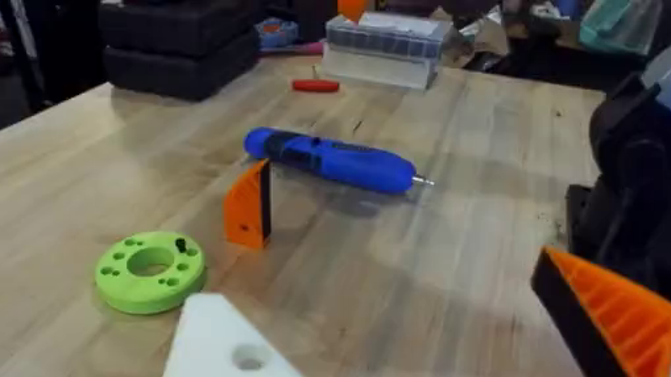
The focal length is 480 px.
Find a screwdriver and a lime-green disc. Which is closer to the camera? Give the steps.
Screwdriver: at (371, 169), depth ≈ 51.8 cm
Lime-green disc: at (150, 268), depth ≈ 42.2 cm
Compare the depths: 42.2 < 51.8
Closer to the camera: lime-green disc
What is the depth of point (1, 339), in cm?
35.7
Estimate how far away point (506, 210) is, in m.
0.525
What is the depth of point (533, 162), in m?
0.618
